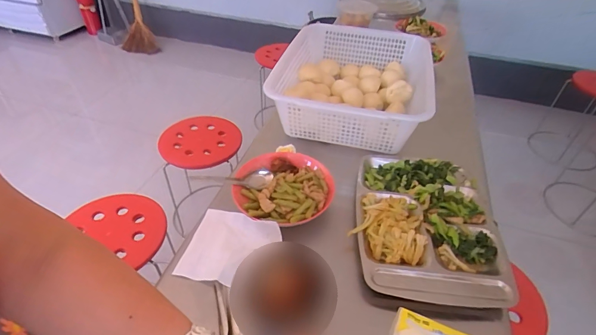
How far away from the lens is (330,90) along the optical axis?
0.916 meters

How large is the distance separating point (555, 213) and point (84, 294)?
2060mm

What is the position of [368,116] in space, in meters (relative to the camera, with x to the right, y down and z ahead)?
(0.146, -0.105, 0.700)

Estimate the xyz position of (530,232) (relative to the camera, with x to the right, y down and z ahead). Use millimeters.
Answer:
(1137, 319, 1656)

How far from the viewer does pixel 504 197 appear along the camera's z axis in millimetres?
1870

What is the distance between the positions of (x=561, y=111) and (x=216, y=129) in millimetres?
2210

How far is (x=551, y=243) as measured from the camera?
158.3 centimetres

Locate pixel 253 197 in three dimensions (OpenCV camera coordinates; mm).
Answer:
(-86, 58, 653)

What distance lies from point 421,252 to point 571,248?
1.412 m

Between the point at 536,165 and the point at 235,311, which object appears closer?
the point at 235,311

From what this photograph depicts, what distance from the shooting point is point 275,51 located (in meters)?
1.893

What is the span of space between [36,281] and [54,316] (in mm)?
31

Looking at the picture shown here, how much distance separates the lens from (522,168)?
1972 millimetres

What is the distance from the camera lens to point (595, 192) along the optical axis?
1.707 m

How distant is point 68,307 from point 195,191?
1.422 m

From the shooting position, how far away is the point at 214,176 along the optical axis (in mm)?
1635

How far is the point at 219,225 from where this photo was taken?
623 mm

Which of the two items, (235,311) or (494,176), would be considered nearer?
(235,311)

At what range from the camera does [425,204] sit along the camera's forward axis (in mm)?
655

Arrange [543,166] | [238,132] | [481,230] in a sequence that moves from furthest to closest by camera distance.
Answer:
[543,166]
[238,132]
[481,230]

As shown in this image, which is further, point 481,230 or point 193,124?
point 193,124

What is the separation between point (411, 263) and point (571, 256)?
142.1cm

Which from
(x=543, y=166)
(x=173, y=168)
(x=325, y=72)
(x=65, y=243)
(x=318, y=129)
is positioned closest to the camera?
(x=65, y=243)
